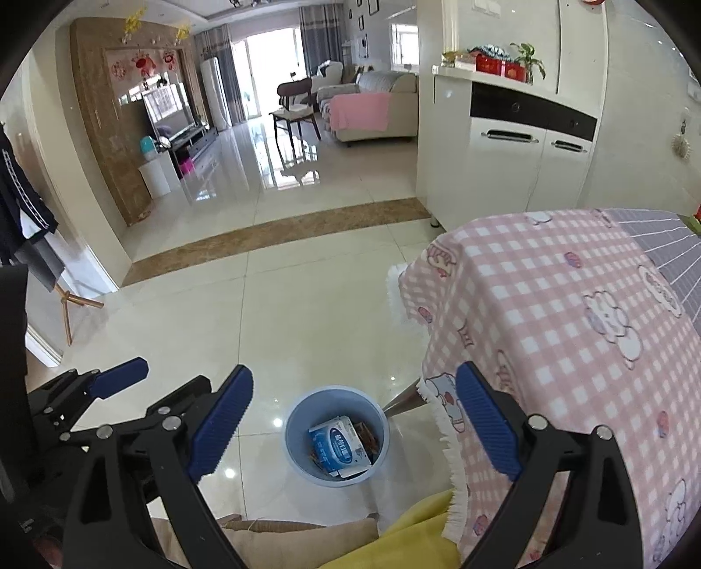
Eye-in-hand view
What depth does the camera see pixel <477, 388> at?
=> Approximately 0.09 m.
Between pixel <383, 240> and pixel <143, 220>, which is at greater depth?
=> Pixel <143, 220>.
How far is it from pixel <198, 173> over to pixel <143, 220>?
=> Approximately 0.92 m.
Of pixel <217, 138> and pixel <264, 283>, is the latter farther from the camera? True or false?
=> False.
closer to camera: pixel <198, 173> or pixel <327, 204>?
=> Pixel <327, 204>.
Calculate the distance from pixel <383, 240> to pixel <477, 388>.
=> Approximately 1.32 m.
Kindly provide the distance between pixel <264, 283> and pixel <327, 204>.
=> Approximately 0.74 m.
